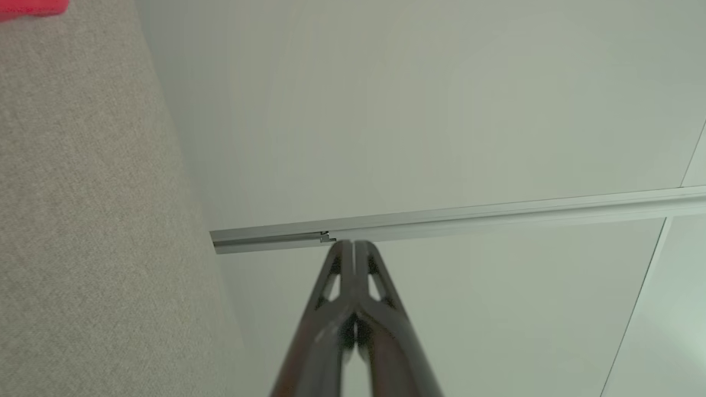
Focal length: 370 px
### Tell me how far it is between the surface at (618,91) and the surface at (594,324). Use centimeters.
about 60.7 centimeters

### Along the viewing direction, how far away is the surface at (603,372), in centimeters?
about 102.2 centimeters

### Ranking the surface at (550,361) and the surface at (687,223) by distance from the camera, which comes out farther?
the surface at (550,361)

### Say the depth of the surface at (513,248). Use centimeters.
about 83.4 centimeters

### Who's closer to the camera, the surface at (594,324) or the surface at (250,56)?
the surface at (250,56)

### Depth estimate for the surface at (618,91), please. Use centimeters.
about 68.4 centimeters

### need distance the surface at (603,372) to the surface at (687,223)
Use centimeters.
about 49.2 centimeters

